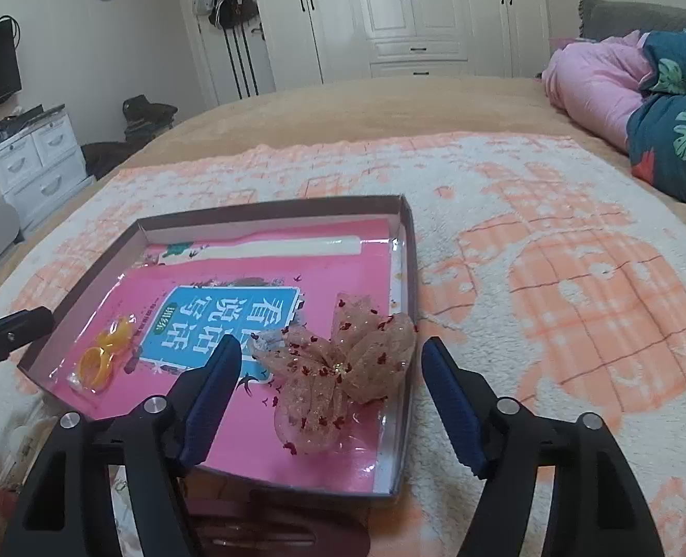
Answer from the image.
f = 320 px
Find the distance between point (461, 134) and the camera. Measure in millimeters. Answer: 489
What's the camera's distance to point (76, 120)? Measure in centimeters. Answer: 131.5
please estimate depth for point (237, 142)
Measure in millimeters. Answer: 639
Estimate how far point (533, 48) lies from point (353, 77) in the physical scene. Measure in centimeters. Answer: 156.8
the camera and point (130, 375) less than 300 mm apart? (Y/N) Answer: Y
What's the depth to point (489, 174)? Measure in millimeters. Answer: 346
